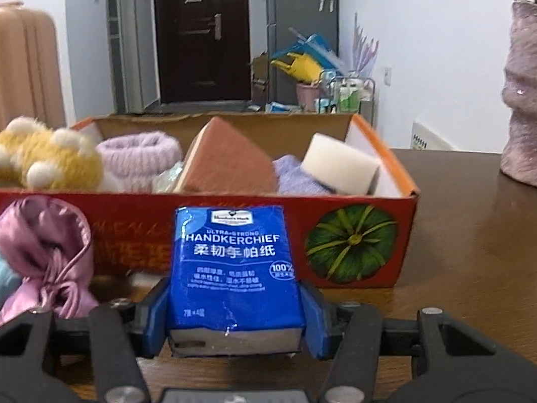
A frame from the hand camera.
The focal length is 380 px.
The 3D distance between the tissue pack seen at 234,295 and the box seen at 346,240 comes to 12.0cm.
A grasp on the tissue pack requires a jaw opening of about 4.5cm.
